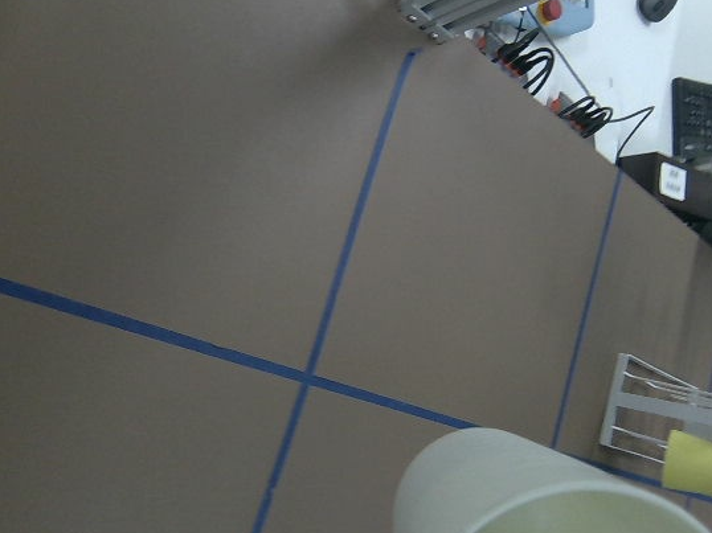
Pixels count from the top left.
What's the range from the camera to the spot at 375,288? In centimetres, please. Round it. Return JSON. Answer: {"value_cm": 61}
What distance separates the spot at 207,285 from the camera? In centimetres, please. Round it. Return JSON. Answer: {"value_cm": 51}
is the spot at 126,115 behind the spot at 412,60 depth-wise
Return JSON. Answer: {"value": false}
How far off is the spot at 322,86 from the spot at 365,48? In centimetres, please. Round it. Return JSON. Answer: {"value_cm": 7}
Say the depth of the spot at 412,57. In centimetres, please. Round it. Return JSON. Answer: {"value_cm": 63}
